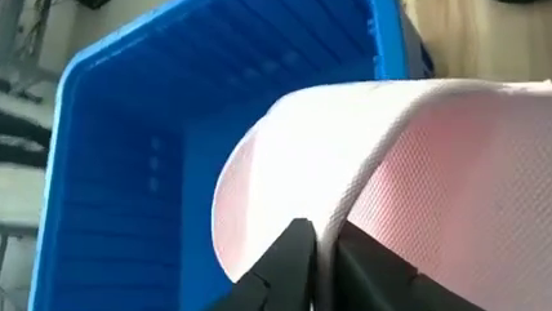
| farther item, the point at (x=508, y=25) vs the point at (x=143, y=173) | The point at (x=143, y=173) |
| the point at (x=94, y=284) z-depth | 50.5 cm |
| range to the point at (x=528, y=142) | 14.6 cm |
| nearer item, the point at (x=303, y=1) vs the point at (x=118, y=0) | The point at (x=303, y=1) |
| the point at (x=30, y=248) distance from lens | 296.6 cm |
